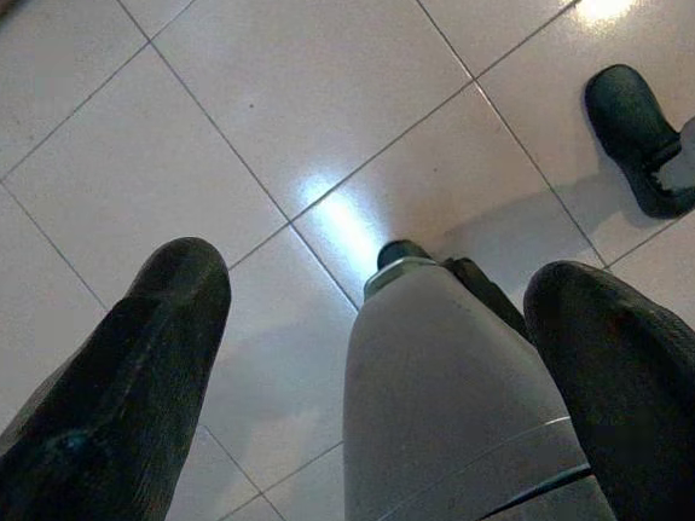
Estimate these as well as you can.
Query: How much is the distance from the spot at pixel (82, 198) to the spot at pixel (288, 275)?
a) 77.9 centimetres
b) 29.7 centimetres
c) 48.1 centimetres
d) 126.1 centimetres
Result: b)
Query: depth from camera for the spot at pixel (82, 198)
a) 65.5 centimetres
b) 39.3 centimetres
c) 109.3 centimetres
Result: a)
Query: Which of these is closer to the viewer: the spot at pixel (424, 68) or the spot at pixel (61, 255)?
a) the spot at pixel (61, 255)
b) the spot at pixel (424, 68)
Result: b)
Query: How far from the camera would you say the spot at pixel (142, 35) is?
a) 38.7 centimetres
b) 145.5 centimetres
c) 93.6 centimetres
d) 60.2 centimetres
Result: d)
Query: If I'm looking through this camera, how far away is the spot at pixel (370, 169)?
a) 32.8 centimetres
b) 61.9 centimetres
c) 17.4 centimetres
Result: b)
Query: The spot at pixel (277, 254) — depth?
a) 36.6 centimetres
b) 65.7 centimetres
Result: b)
